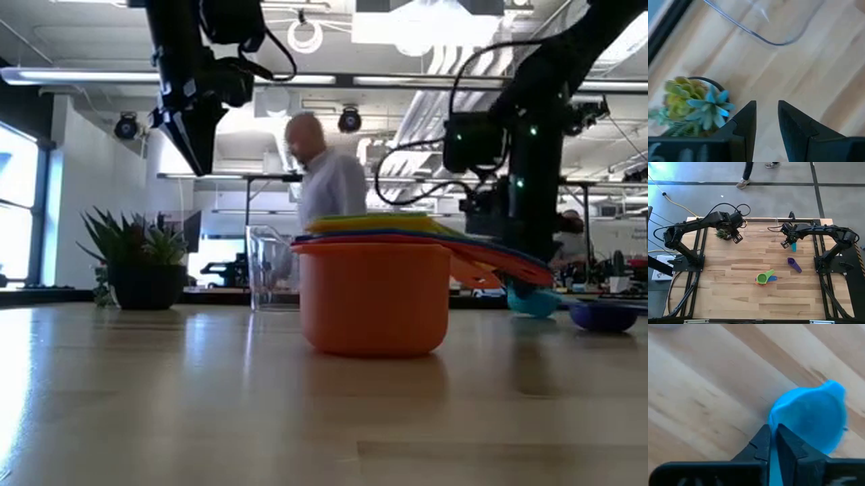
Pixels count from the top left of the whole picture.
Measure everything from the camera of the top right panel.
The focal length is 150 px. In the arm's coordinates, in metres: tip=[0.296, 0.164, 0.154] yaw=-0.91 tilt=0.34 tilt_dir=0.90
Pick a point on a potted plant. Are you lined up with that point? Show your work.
Potted plant: pixel (693, 105)
Where the gripper would land: (769, 91)
Gap right in the image ≈ -0.095 m
Gap up in the image ≈ -0.011 m
Image right, in the arm's axes = (cos(yaw), sin(yaw)) = (cos(-0.91), sin(-0.91)) = (0.614, -0.790)
Image up, in the arm's axes = (-sin(yaw), cos(yaw)) = (0.790, 0.614)
Move = gap right × image right + gap up × image up = -0.095 × (0.614, -0.790) + (-0.011) × (0.790, 0.614) = (-0.067, 0.068) m
Goal = tip + move = (0.296, 0.164) + (-0.067, 0.068) = (0.229, 0.232) m
Length of the move = √((-0.067)² + 0.068²) = 0.095 m
Lined up (within 0.02 m)? 0.095 ≥ 0.02, so no
